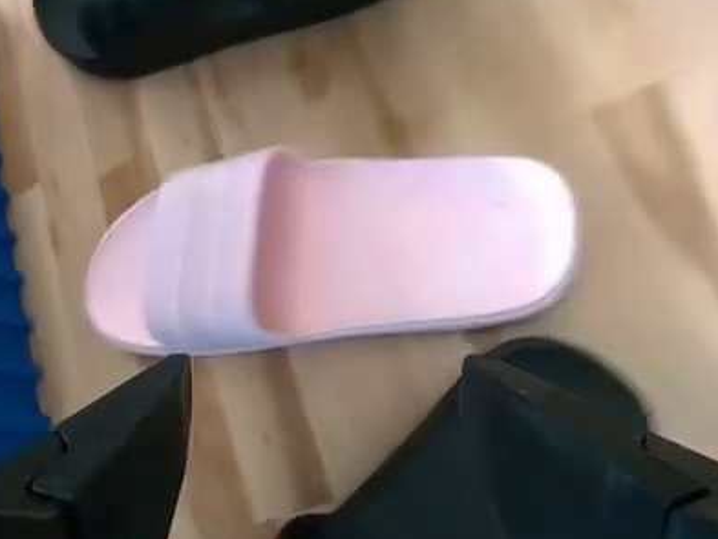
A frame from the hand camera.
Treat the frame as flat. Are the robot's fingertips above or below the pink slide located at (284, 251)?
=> Below
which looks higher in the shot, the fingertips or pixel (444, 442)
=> The fingertips
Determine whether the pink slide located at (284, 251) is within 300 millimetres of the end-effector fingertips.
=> Yes
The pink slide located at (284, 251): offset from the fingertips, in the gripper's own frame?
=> Left: 12 millimetres / down: 27 millimetres / forward: 175 millimetres
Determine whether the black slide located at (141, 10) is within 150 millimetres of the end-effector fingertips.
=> No
